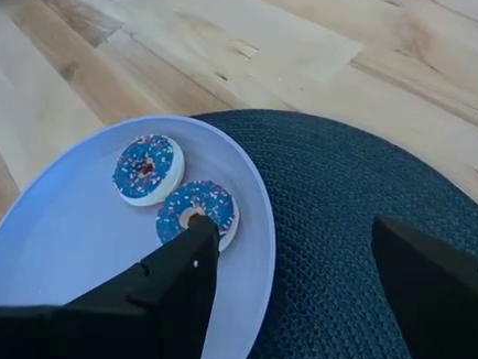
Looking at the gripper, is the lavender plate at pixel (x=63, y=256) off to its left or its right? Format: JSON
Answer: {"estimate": "left"}
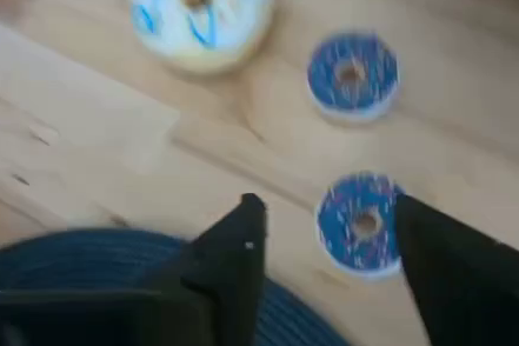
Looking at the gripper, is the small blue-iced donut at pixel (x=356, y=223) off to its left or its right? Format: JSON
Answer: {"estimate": "right"}
